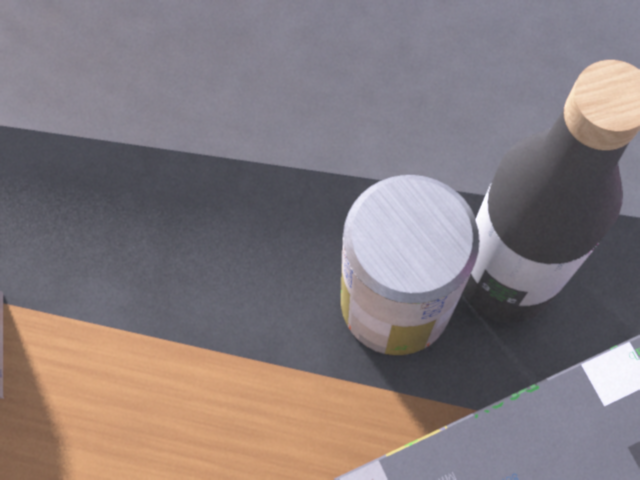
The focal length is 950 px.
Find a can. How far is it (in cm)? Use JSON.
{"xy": [405, 262], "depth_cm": 45.3}
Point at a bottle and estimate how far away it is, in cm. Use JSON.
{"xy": [555, 197], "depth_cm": 41.3}
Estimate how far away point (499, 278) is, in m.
0.502
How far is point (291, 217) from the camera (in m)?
0.591
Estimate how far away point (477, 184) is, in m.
1.145
